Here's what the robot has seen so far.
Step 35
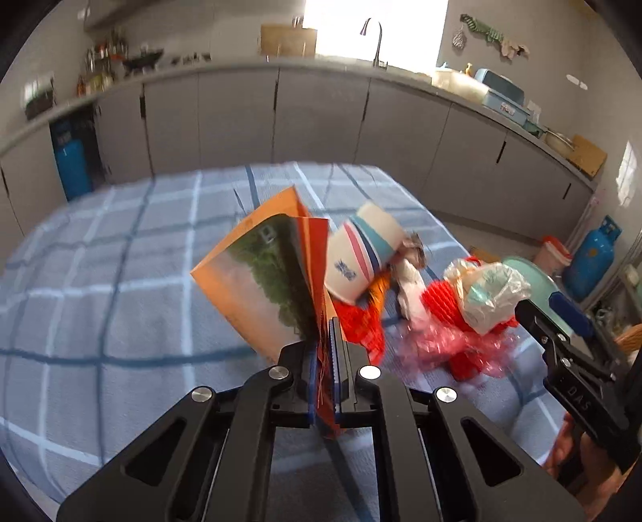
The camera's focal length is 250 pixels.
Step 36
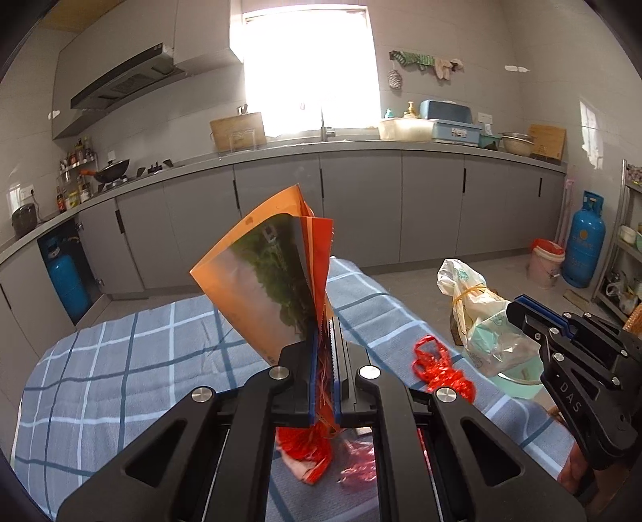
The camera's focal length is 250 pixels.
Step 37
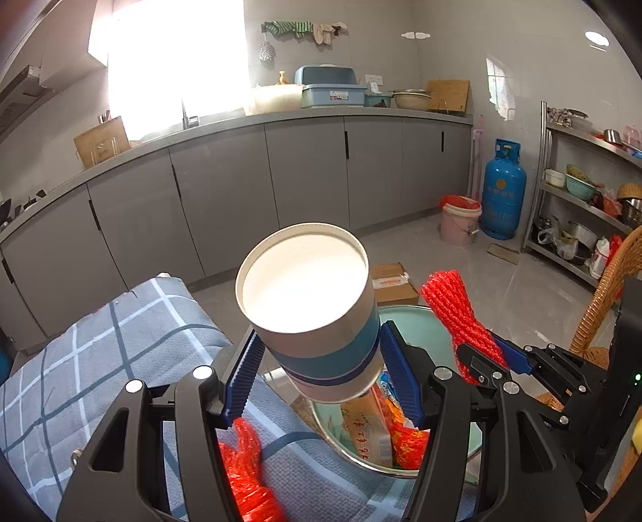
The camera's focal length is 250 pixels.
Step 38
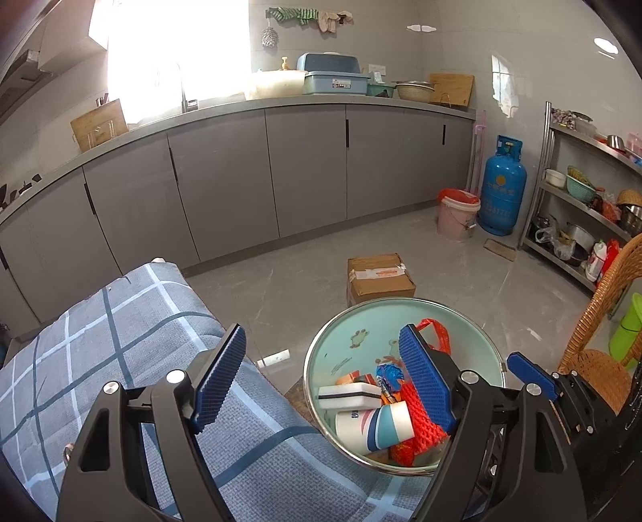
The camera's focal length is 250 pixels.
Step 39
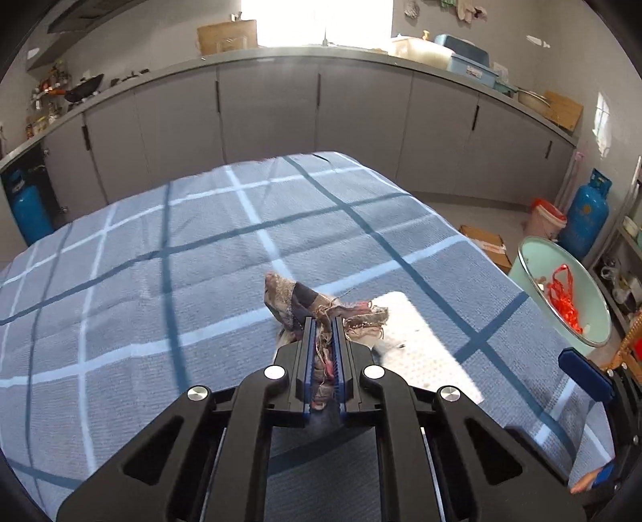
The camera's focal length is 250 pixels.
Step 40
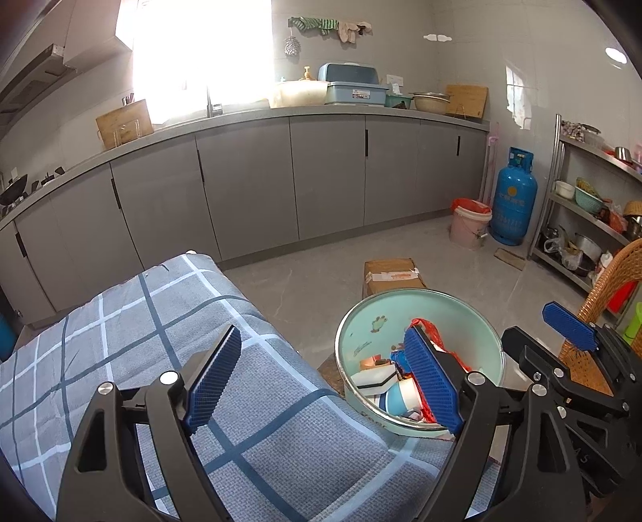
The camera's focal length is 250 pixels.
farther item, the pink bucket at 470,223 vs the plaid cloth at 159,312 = The pink bucket
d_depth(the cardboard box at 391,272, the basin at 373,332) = 549 millimetres
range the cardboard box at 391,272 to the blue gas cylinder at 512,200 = 1076 millimetres
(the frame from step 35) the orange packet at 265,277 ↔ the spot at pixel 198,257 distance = 229 millimetres
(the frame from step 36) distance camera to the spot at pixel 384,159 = 1131 millimetres
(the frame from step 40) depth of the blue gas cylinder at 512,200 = 1187 millimetres
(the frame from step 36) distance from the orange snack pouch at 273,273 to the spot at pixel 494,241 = 1797 millimetres
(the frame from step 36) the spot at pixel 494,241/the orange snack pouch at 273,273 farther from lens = The spot at pixel 494,241
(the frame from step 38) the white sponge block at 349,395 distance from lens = 231 millimetres
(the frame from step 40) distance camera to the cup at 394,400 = 279 millimetres
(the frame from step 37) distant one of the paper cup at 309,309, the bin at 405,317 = The bin
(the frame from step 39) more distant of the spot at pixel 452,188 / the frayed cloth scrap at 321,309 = The spot at pixel 452,188
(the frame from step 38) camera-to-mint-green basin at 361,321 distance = 307 millimetres
